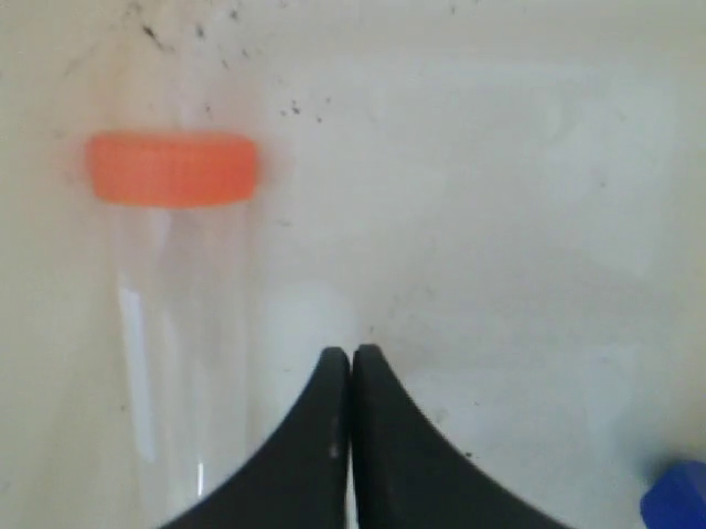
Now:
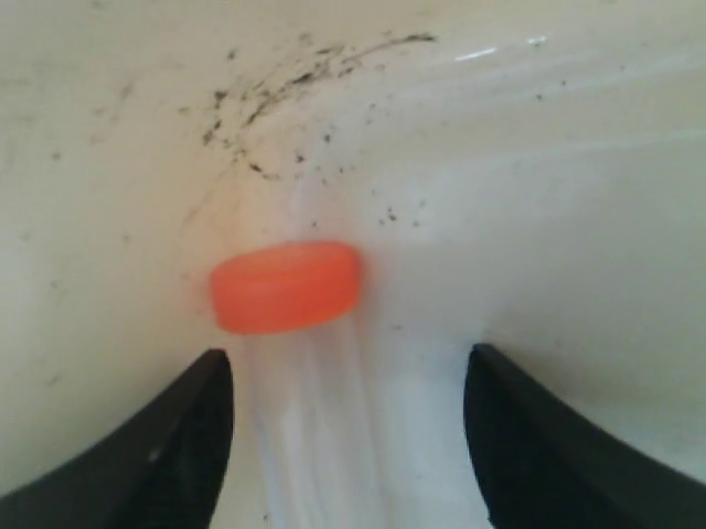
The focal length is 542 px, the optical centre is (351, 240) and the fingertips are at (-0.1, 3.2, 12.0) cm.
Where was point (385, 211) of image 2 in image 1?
[288, 102]
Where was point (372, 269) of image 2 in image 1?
[270, 161]
